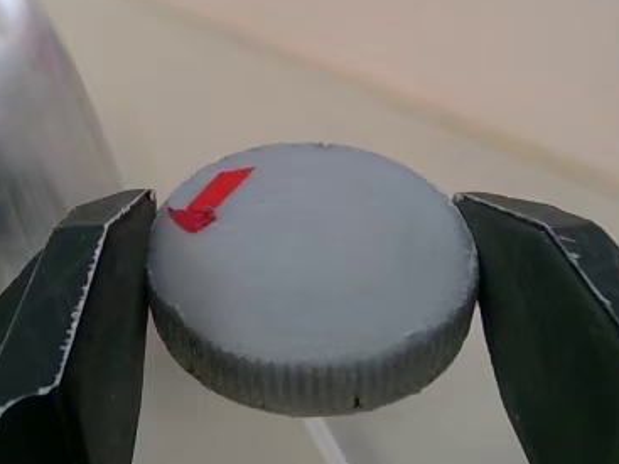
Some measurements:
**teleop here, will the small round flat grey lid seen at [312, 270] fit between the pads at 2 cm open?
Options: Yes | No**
No

